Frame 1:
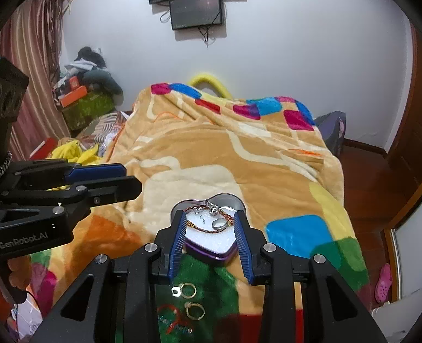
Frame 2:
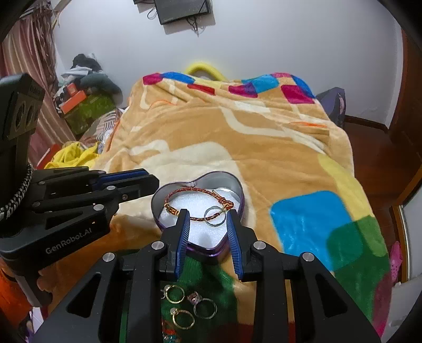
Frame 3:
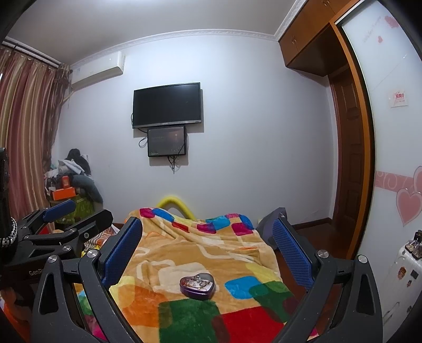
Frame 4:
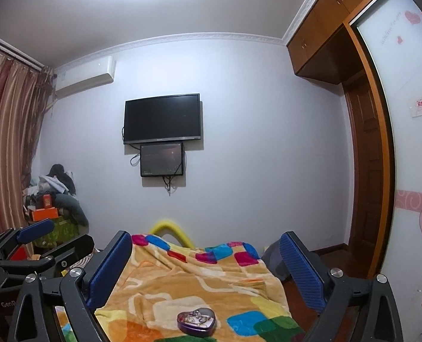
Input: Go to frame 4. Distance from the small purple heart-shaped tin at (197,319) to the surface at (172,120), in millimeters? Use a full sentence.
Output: Measured point to point, the surface at (172,120) and the small purple heart-shaped tin at (197,319) are 1513 millimetres apart.
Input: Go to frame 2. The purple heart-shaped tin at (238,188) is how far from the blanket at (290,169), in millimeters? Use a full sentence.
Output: The 3D distance between the blanket at (290,169) and the purple heart-shaped tin at (238,188) comes to 90 millimetres.
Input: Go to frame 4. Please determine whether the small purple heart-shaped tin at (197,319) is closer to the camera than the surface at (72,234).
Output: Yes.
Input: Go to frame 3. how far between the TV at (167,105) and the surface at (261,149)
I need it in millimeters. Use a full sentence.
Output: The TV at (167,105) and the surface at (261,149) sit about 1075 millimetres from each other.
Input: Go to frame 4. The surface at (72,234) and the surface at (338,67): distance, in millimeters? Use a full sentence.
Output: The estimated distance from the surface at (338,67) to the surface at (72,234) is 3265 millimetres.
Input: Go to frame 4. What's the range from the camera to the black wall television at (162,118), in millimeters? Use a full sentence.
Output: The depth of the black wall television at (162,118) is 1579 millimetres.
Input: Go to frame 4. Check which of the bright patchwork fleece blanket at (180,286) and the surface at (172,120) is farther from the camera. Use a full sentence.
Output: When the bright patchwork fleece blanket at (180,286) and the surface at (172,120) are compared by camera distance, the farther is the surface at (172,120).
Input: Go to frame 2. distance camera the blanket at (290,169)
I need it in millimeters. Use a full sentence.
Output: The blanket at (290,169) appears at a camera distance of 201 millimetres.
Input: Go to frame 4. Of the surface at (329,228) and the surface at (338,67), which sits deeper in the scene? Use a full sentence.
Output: Between the surface at (329,228) and the surface at (338,67), the one lying at greater depth is the surface at (329,228).
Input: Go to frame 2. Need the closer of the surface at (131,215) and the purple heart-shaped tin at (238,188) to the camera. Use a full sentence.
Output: Of the purple heart-shaped tin at (238,188) and the surface at (131,215), the one nearer the lens is the purple heart-shaped tin at (238,188).
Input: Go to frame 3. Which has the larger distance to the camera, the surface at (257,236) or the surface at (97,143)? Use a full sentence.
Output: For the surface at (257,236) versus the surface at (97,143), the deeper object is the surface at (97,143).
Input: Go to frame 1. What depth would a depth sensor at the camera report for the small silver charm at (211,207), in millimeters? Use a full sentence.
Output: The camera is separated from the small silver charm at (211,207) by 230 millimetres.
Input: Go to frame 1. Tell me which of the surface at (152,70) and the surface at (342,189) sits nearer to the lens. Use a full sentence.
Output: Between the surface at (152,70) and the surface at (342,189), the one that comes first in depth is the surface at (342,189).
